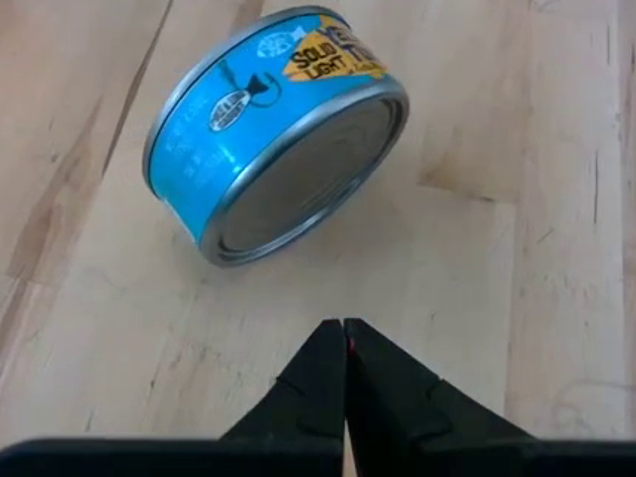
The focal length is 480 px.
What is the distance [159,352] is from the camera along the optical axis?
176 mm

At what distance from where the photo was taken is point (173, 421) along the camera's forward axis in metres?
0.167

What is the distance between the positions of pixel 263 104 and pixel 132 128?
4.41 inches

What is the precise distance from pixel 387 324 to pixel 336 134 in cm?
8.5

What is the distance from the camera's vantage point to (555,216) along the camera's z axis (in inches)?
8.24

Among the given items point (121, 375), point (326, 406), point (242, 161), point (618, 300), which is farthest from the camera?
point (618, 300)

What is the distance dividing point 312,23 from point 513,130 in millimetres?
130

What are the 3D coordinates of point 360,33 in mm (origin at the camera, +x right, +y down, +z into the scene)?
(20, -100, 238)

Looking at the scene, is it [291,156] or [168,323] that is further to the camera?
[168,323]

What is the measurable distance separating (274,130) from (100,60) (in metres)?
0.146

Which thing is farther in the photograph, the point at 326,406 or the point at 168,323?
the point at 168,323

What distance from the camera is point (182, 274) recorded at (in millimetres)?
187

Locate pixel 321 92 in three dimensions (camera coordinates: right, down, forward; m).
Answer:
(0.001, -0.037, 0.122)

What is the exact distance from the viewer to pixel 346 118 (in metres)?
0.129

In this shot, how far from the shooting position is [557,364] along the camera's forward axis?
0.186m

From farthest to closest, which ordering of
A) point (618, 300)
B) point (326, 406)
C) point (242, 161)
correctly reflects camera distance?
point (618, 300)
point (242, 161)
point (326, 406)

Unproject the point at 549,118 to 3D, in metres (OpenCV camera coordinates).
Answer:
(0.107, -0.056, 0.228)

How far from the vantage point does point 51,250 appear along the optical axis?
0.611 ft

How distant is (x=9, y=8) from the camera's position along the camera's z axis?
0.744 feet

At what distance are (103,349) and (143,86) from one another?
0.118m

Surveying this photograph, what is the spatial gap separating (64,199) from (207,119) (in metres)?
0.105

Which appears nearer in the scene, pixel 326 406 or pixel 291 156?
pixel 326 406

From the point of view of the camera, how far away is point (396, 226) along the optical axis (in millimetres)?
202
